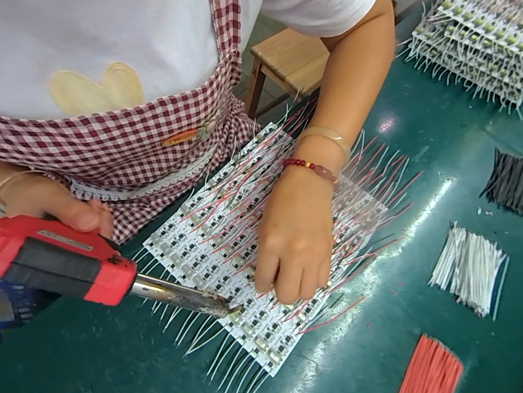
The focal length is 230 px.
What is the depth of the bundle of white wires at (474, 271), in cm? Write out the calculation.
Endpoints: (485, 237), (458, 303)
Actual span ~ 8.4 cm
Span in the image = sqrt((485 - 458)**2 + (303 - 237)**2) = 71 px
Distance = focal length * actual span / span in the image = 230 * 8.4 / 71 = 27.2 cm
